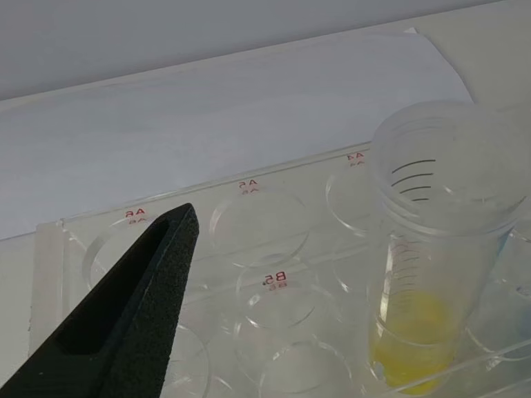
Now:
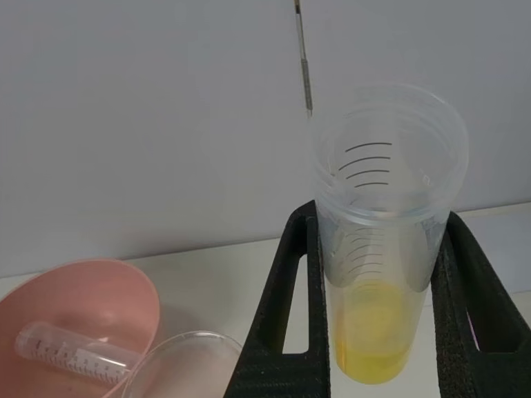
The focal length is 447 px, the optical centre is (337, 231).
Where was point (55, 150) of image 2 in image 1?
out of view
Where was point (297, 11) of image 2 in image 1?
out of view
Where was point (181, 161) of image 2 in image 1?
out of view
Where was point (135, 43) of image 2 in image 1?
out of view
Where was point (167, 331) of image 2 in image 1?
out of view
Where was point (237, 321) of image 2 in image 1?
out of view
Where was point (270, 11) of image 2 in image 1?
out of view
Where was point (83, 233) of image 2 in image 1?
out of view
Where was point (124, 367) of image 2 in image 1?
out of view
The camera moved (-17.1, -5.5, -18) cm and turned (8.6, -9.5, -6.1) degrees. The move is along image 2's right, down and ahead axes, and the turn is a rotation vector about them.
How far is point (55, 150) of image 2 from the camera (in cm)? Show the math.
Same point in image 1: out of view, so can't triangulate
Depth: about 37.7 cm
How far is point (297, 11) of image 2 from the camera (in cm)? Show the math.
Same point in image 1: out of view, so can't triangulate
Depth: about 32.7 cm
